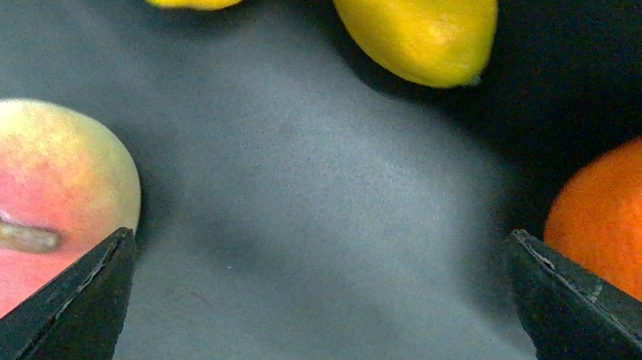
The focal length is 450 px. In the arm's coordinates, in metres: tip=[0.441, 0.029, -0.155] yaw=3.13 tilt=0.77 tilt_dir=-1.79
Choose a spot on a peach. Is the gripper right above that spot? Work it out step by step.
Peach: at (26, 182)
Where the gripper would land: (253, 247)
Gap right in the picture ≈ -0.076 m
Gap up in the picture ≈ 0.017 m
Picture right, in the arm's axes = (cos(yaw), sin(yaw)) = (cos(3.13), sin(3.13)) = (-1.000, 0.012)
Picture up, in the arm's axes = (-sin(yaw), cos(yaw)) = (-0.012, -1.000)
Move = gap right × picture right + gap up × picture up = -0.076 × (-1.000, 0.012) + 0.017 × (-0.012, -1.000) = (0.076, -0.018) m
New position = tip + move = (0.441, 0.029) + (0.076, -0.018) = (0.517, 0.011) m
Length of the move = √(0.076² + (-0.018)²) = 0.078 m
Lined up (within 0.02 m)? 0.078 ≥ 0.02, so no
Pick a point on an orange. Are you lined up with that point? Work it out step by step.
Orange: at (594, 218)
Where the gripper would land: (253, 247)
Gap right in the picture ≈ 0.102 m
Gap up in the picture ≈ 0.010 m
Picture right, in the arm's axes = (cos(yaw), sin(yaw)) = (cos(3.13), sin(3.13)) = (-1.000, 0.012)
Picture up, in the arm's axes = (-sin(yaw), cos(yaw)) = (-0.012, -1.000)
Move = gap right × picture right + gap up × picture up = 0.102 × (-1.000, 0.012) + 0.010 × (-0.012, -1.000) = (-0.102, -0.009) m
New position = tip + move = (0.441, 0.029) + (-0.102, -0.009) = (0.339, 0.020) m
Length of the move = √((-0.102)² + (-0.009)²) = 0.102 m
Lined up (within 0.02 m)? 0.102 ≥ 0.02, so no
